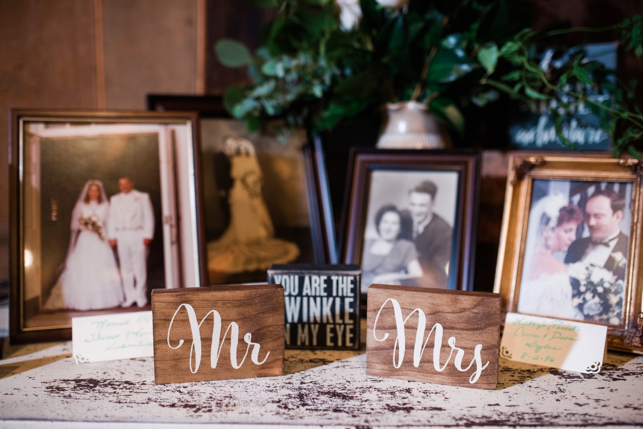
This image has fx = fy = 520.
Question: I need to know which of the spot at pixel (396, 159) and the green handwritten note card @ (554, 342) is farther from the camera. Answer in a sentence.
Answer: Comparing the green handwritten note card @ (554, 342) and the spot at pixel (396, 159), the more distant object is the spot at pixel (396, 159).

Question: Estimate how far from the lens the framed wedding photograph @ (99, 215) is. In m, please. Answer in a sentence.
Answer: The camera depth at the framed wedding photograph @ (99, 215) is 0.633 m.

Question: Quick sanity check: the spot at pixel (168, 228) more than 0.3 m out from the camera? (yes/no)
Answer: Yes.

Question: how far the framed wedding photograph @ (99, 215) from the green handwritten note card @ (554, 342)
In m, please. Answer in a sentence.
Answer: Between the framed wedding photograph @ (99, 215) and the green handwritten note card @ (554, 342), the distance is 0.540 m.

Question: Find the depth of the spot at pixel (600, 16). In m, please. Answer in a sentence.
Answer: From the viewpoint of this photo, the spot at pixel (600, 16) is 0.774 m away.

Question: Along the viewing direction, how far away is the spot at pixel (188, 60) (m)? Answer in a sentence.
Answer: The photo places the spot at pixel (188, 60) at a depth of 0.870 m.

